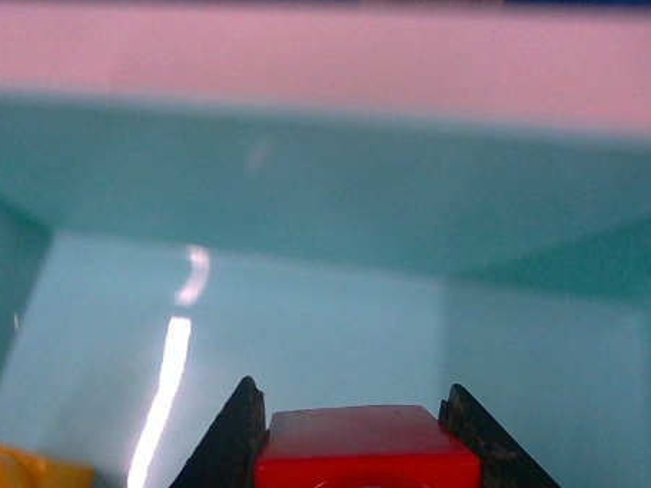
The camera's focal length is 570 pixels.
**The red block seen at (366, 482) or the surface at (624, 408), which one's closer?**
the red block seen at (366, 482)

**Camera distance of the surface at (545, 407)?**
23.2 cm

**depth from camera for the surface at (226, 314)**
26.1 cm

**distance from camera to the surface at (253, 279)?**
26.7 cm

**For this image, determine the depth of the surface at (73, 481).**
21.9 cm

